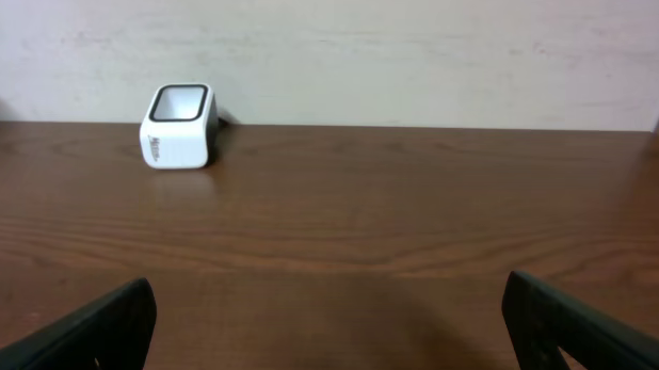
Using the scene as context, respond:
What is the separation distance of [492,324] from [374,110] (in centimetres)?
40.0

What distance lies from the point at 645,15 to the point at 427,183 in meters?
0.421

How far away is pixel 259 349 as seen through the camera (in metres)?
0.254

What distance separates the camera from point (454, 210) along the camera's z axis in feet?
1.309

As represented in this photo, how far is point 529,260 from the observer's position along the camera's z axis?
13.08 inches

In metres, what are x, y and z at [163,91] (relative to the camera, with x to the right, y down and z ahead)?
(-0.240, -0.136, 0.493)

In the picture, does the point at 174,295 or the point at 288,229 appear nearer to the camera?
the point at 174,295

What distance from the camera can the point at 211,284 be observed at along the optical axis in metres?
0.305

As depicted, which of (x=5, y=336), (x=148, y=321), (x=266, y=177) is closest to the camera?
(x=148, y=321)

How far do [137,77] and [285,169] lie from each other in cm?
31.8

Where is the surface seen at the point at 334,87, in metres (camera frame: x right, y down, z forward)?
(0.008, -0.161, 0.572)

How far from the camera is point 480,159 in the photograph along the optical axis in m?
0.507

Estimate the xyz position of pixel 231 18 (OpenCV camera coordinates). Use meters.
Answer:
(-0.148, -0.253, 0.518)

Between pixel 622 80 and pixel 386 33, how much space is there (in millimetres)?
390

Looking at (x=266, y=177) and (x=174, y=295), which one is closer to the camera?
(x=174, y=295)

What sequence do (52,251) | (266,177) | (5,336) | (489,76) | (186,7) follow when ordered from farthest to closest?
1. (489,76)
2. (186,7)
3. (266,177)
4. (52,251)
5. (5,336)

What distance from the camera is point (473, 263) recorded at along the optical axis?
329 millimetres

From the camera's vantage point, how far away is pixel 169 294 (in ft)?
0.964

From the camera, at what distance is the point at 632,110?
22.92 inches

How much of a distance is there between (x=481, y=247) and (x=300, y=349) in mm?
205

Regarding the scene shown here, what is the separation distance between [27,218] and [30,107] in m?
0.341

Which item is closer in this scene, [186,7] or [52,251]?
[52,251]

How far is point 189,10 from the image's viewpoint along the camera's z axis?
513 millimetres
